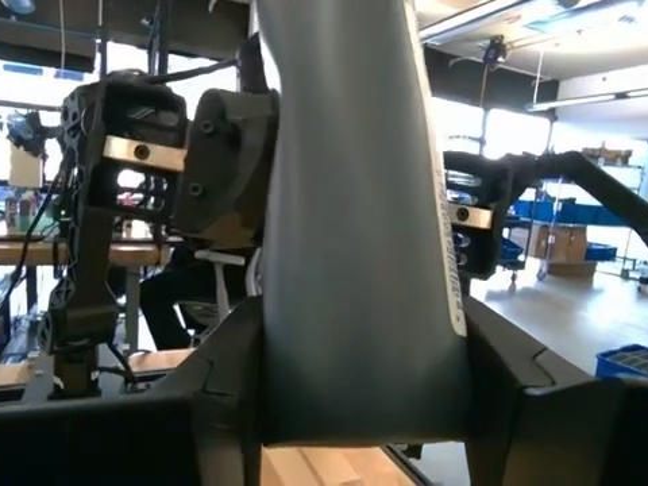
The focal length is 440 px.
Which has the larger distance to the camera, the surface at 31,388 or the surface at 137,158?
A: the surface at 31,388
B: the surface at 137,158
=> A
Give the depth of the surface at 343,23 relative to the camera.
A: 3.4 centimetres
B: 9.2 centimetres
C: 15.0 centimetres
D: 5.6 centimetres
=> B
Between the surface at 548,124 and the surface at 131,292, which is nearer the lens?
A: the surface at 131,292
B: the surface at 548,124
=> A
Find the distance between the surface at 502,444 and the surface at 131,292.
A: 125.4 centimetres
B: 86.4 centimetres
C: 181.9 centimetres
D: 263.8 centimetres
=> C
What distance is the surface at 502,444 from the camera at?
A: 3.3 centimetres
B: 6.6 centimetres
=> B
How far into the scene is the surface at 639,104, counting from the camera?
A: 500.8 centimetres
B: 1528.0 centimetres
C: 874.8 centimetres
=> A
